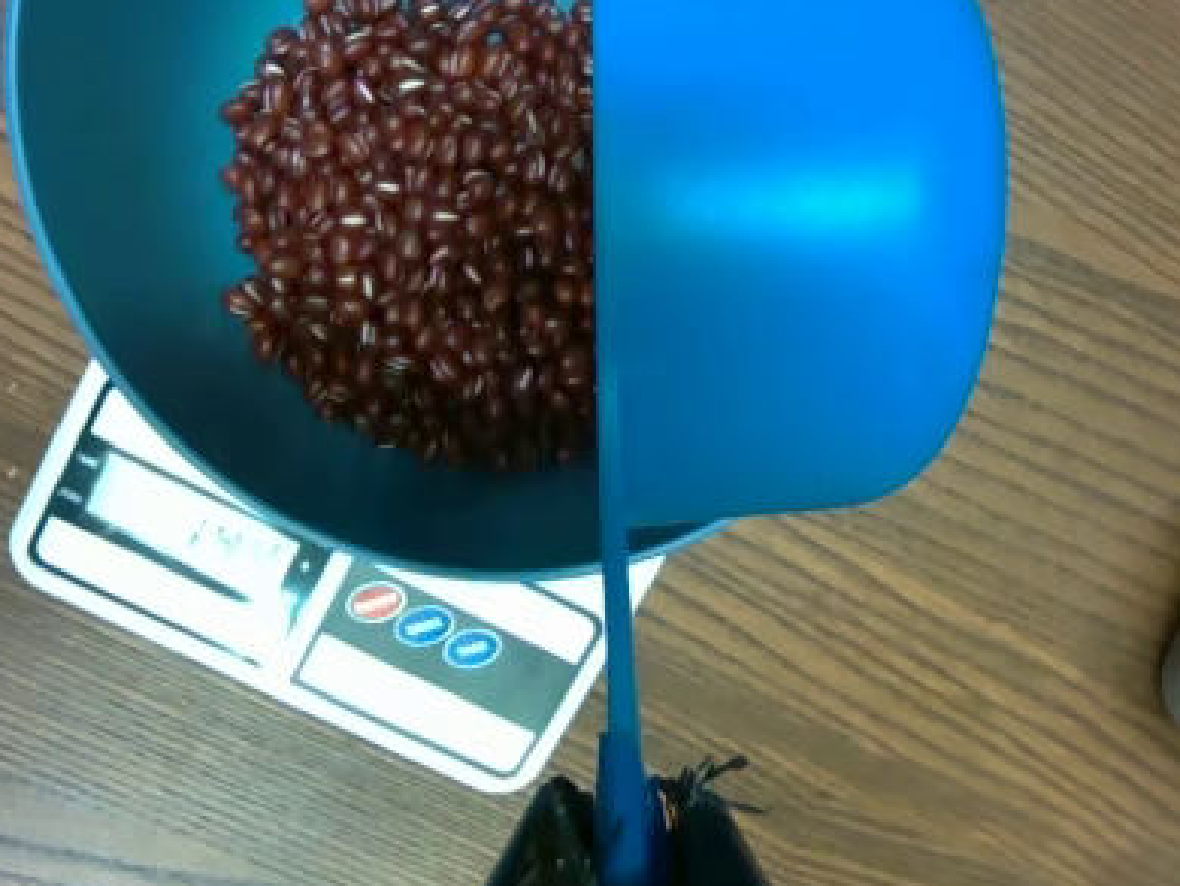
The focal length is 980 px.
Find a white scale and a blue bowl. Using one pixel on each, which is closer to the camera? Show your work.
White scale: pixel (446, 666), depth ≈ 26.9 cm
Blue bowl: pixel (143, 16), depth ≈ 18.8 cm
Depths: 18.8 < 26.9
Answer: blue bowl
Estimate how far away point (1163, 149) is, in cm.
30.4
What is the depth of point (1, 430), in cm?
26.0
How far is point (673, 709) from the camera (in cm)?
30.0
